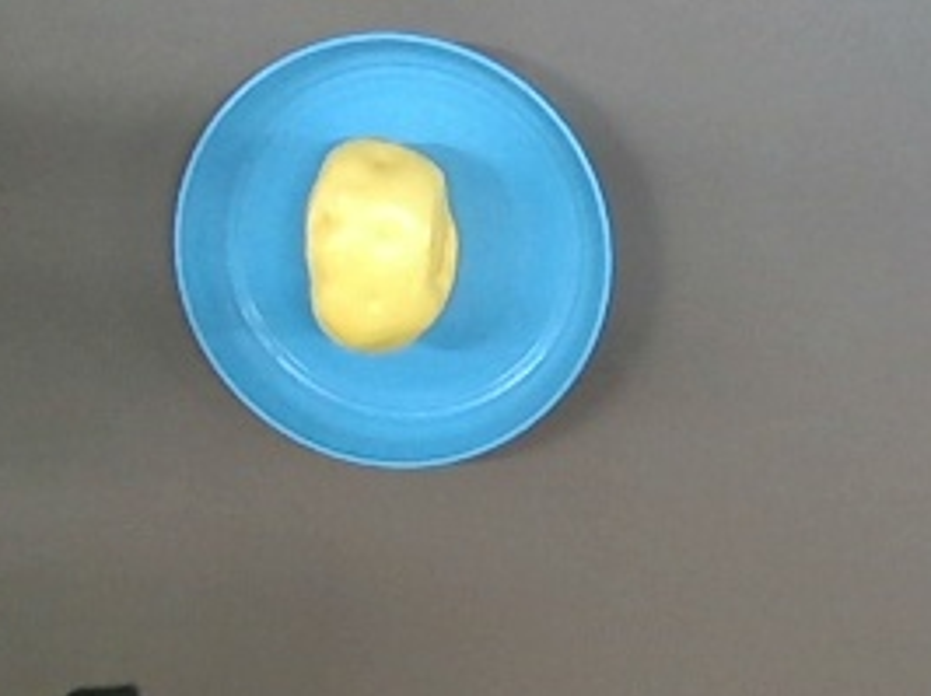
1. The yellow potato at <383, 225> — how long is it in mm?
90 millimeters
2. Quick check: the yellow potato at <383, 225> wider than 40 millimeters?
Yep
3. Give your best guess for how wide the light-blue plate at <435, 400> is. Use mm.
199 millimeters
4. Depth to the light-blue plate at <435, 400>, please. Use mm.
628 millimeters
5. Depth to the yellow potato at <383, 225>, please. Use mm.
561 millimeters
